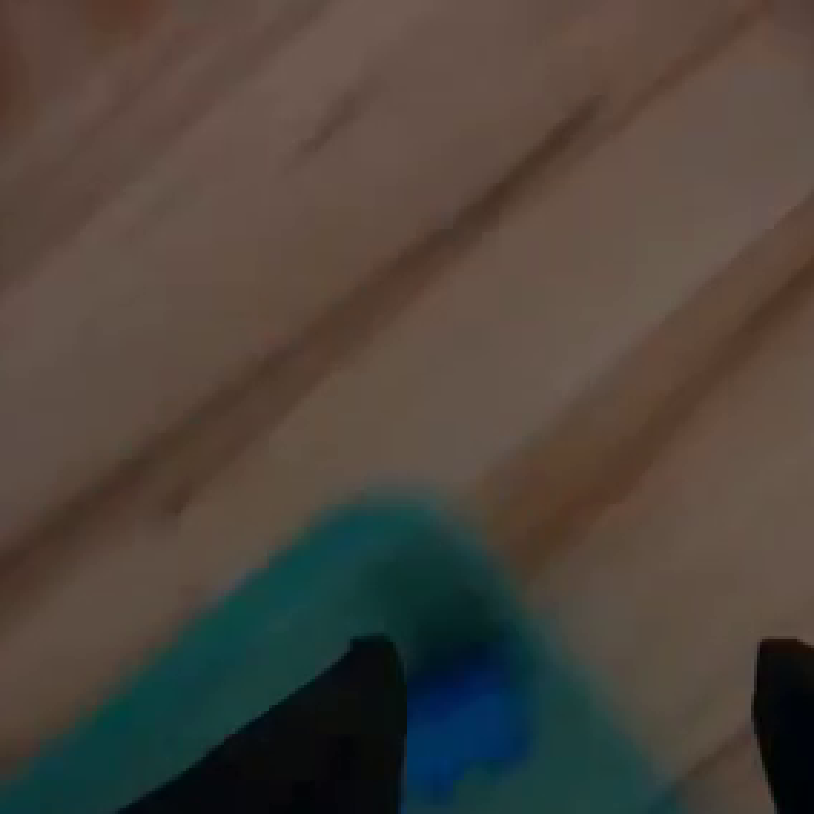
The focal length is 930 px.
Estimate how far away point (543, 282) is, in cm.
23.5
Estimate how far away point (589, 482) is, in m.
0.237
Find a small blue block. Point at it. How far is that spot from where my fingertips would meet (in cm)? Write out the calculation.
Where the fingertips would meet: pixel (591, 687), depth ≈ 11.0 cm
Small blue block: pixel (471, 715), depth ≈ 21.7 cm
Ahead = object depth - fingertip depth = 21.7 - 11.0 = 10.7 cm
Right of the fingertips ≈ -1.8 cm
Down from the fingertips ≈ 2.5 cm
Total distance = sqrt(ahead^2 + right^2 + down^2) = sqrt(10.7^2 + (-1.8)^2 + 2.5^2) = 11.1 cm
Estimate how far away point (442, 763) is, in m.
0.217
